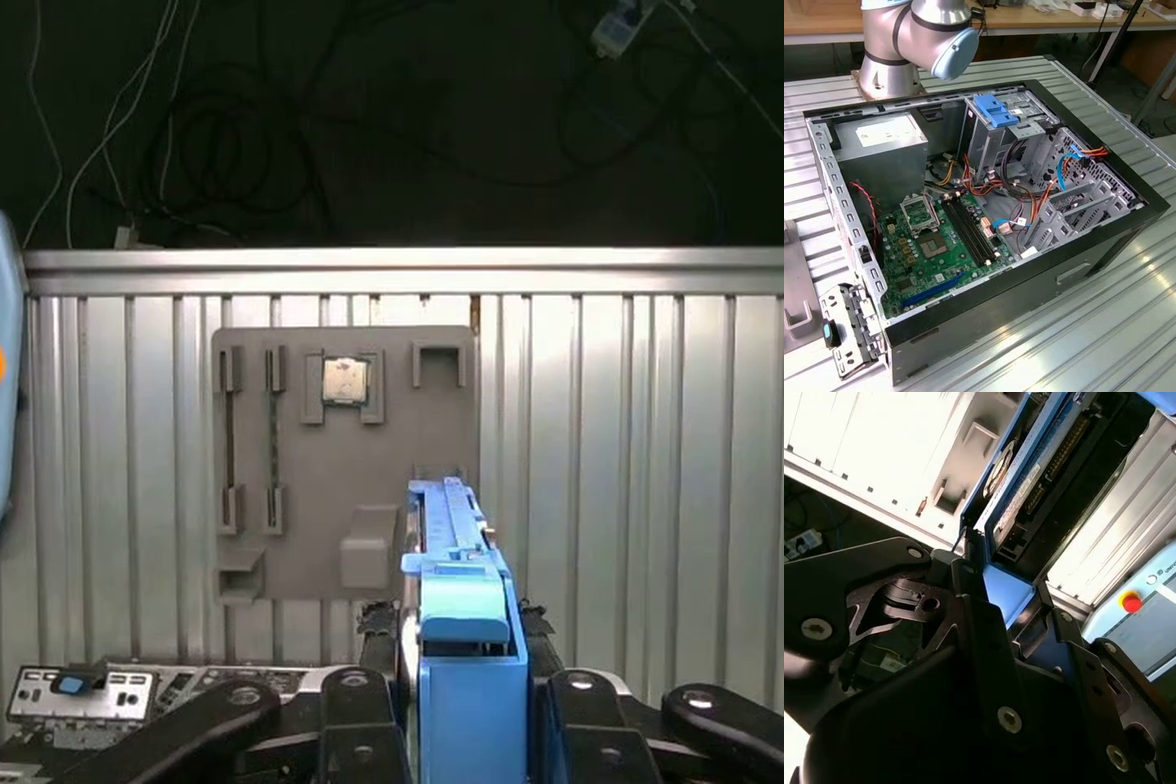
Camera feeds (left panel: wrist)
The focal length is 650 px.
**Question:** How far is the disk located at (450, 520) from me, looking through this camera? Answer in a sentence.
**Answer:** The disk located at (450, 520) is at a depth of 19.6 cm.

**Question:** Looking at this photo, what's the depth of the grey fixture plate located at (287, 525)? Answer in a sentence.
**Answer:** Measured from the camera, the grey fixture plate located at (287, 525) is 51.6 cm away.

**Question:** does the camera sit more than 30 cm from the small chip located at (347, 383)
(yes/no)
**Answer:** yes

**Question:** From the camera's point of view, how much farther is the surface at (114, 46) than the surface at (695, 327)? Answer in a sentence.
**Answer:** Compared with the surface at (695, 327), the surface at (114, 46) is farther from the lens by 87.5 cm.

